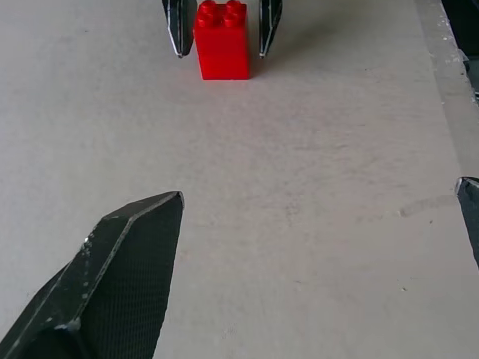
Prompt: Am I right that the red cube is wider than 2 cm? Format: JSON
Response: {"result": true}

